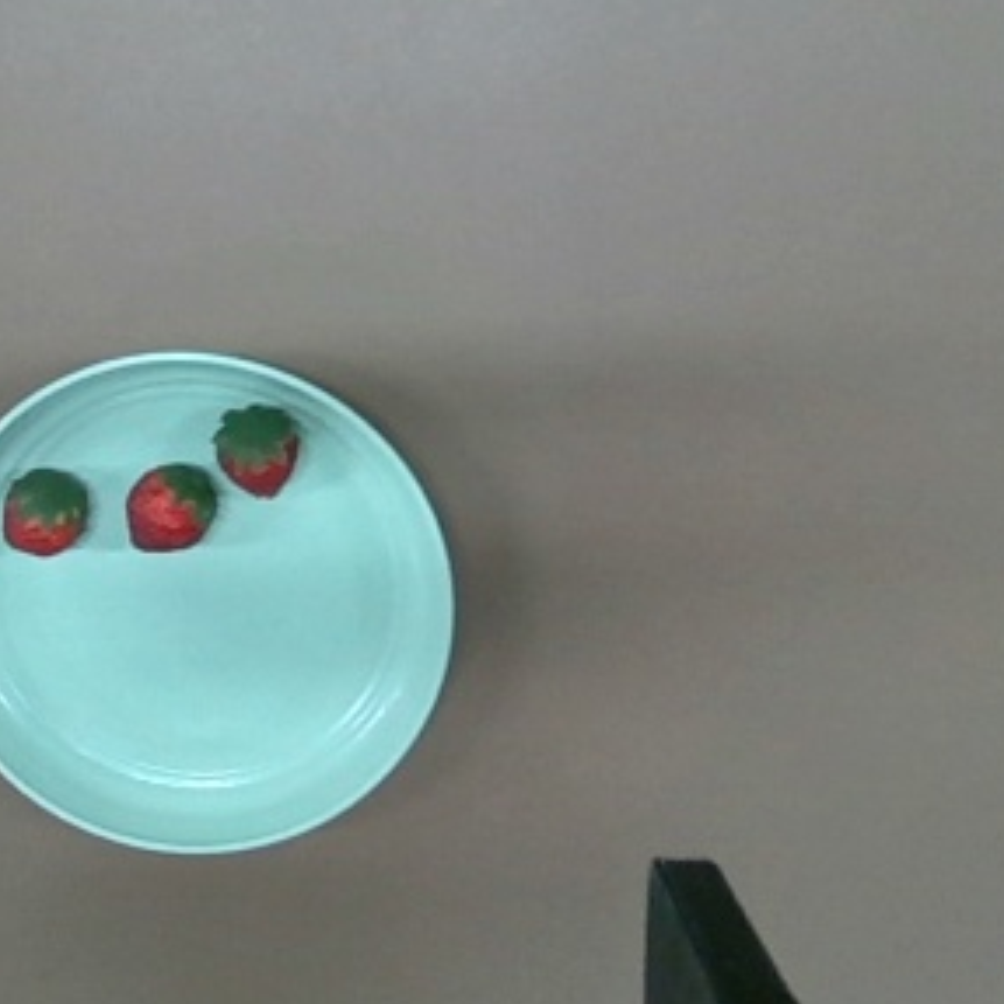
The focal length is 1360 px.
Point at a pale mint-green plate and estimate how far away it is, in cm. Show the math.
Pixel: (197, 701)
Opposite edges: (190, 355), (190, 851)
Size in the image = 851 − 355 = 496 px
Real size ≈ 19.5 cm
Distance = focal length × real size ÷ size in the image = 1360 × 19.5 ÷ 496 = 53.5 cm
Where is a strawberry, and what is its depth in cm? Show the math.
Pixel: (173, 502)
Opposite edges: (127, 508), (215, 508)
Size in the image = 215 − 127 = 88 px
Real size ≈ 3.2 cm
Distance = focal length × real size ÷ size in the image = 1360 × 3.2 ÷ 88 = 49.5 cm
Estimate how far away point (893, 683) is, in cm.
53.0
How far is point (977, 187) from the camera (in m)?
0.49
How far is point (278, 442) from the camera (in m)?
0.49
